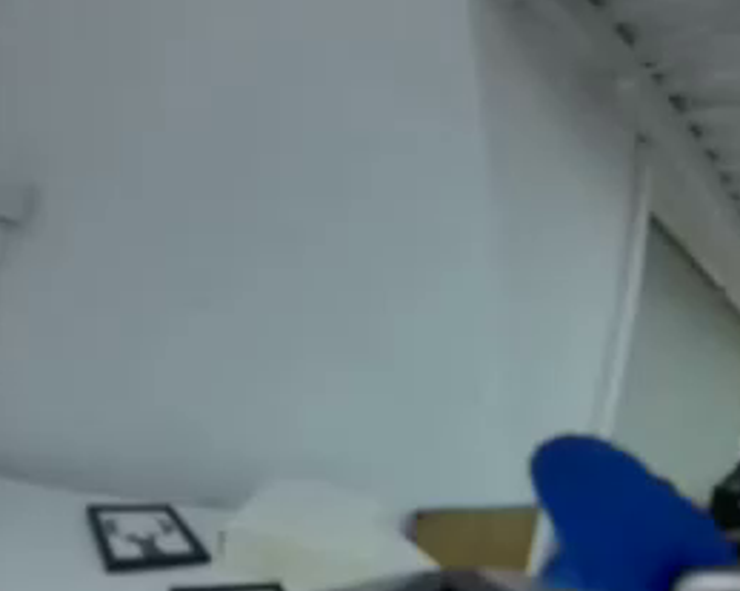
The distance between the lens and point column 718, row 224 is 2.08 m.
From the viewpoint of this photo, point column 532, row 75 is 1.39 m away.
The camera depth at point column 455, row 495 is 1.17 m.
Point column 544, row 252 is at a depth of 1.40 m.
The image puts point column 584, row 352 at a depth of 1.51 m.
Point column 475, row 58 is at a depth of 1.26 m.
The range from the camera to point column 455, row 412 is 1.19 m.
